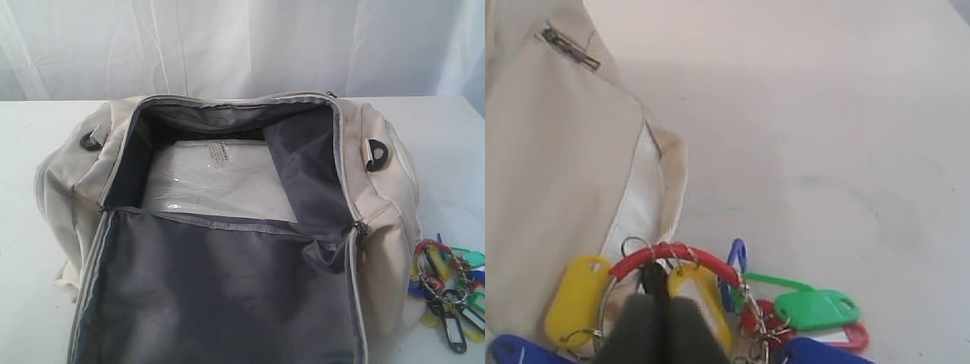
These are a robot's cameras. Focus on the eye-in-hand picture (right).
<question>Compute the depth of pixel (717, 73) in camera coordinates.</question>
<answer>roughly 21.5in</answer>
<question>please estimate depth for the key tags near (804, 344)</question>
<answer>roughly 11.8in</answer>
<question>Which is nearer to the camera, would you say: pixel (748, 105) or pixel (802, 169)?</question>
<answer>pixel (802, 169)</answer>
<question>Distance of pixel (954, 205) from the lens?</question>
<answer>roughly 16.3in</answer>
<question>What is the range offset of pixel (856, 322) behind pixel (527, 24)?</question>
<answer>roughly 3.6in</answer>
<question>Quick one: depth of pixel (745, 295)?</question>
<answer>roughly 12.4in</answer>
